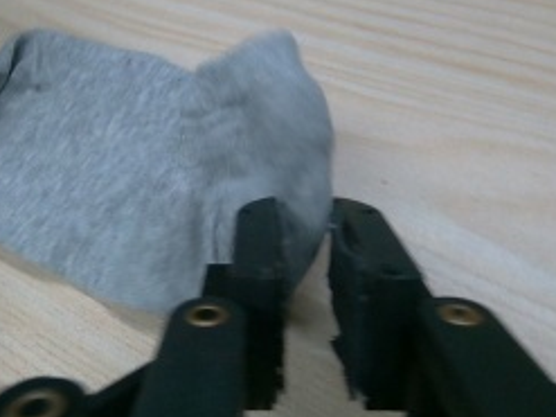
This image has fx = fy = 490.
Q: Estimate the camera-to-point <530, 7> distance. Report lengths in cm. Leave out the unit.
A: 17.1
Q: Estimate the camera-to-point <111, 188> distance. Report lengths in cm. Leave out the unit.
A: 14.7
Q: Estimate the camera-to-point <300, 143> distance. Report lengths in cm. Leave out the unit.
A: 11.1
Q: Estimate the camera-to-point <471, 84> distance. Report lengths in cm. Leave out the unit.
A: 15.7
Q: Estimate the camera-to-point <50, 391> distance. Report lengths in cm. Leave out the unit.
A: 5.8
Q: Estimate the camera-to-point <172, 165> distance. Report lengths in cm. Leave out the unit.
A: 14.8
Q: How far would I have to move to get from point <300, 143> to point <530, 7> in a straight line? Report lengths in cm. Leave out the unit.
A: 11.5
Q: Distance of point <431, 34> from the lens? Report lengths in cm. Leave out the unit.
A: 17.0
